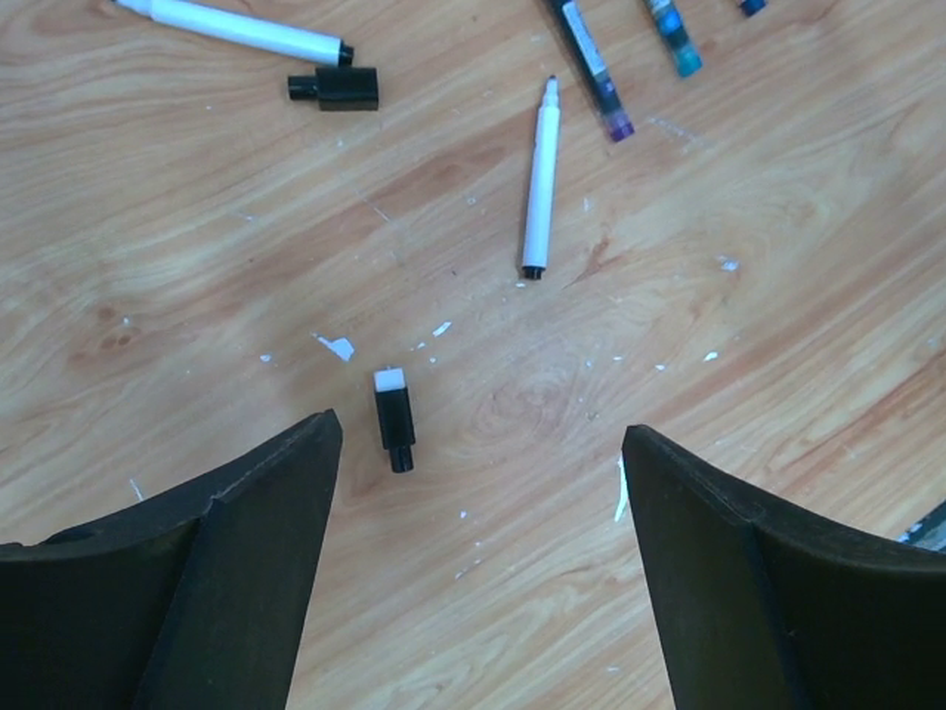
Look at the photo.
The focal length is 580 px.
Looking at this photo, which side of the black cap at (340, 88) holds the white pen at (547, 132), right or left?
[a] right
[b] left
=> a
With left and right reversed by mistake, which of the white pen at (547, 132) or the black cap at (340, 88) would be picked as 'the one on the right'?
[a] the black cap
[b] the white pen
=> a
